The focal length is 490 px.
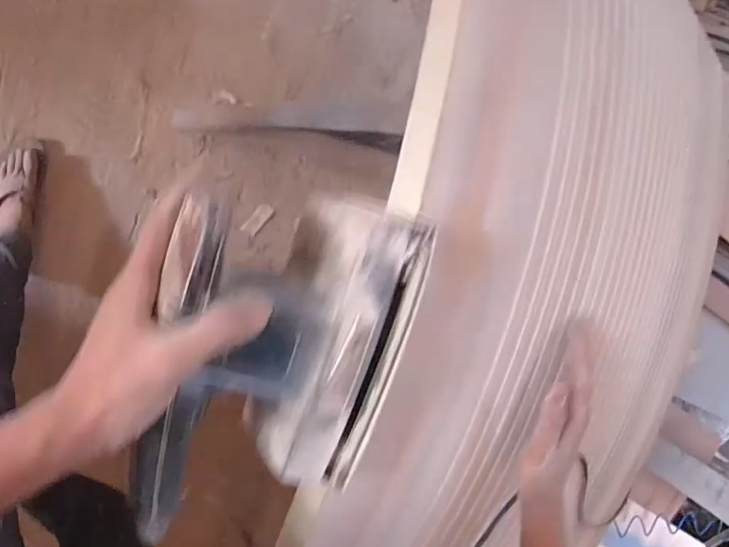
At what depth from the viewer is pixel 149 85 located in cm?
84.8

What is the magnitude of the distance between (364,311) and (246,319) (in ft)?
0.24

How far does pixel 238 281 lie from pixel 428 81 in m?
0.19

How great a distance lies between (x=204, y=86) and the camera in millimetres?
906

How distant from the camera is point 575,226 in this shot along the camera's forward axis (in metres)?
0.42

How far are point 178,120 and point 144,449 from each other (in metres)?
0.79

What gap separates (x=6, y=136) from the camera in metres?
0.70

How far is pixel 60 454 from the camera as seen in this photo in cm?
19.7

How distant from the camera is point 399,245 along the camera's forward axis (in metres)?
0.28

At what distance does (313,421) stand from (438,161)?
0.598ft

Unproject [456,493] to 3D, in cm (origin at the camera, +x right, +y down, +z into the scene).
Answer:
(9.5, 19.6, 41.3)

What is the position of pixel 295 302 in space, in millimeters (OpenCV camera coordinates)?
(-38, 16, 269)

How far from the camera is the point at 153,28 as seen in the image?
32.61 inches

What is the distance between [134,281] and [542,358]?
1.175ft

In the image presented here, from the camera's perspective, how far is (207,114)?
92.1 cm

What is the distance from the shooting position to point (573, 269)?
427 mm

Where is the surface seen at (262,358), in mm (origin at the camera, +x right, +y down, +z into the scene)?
(-56, 47, 263)
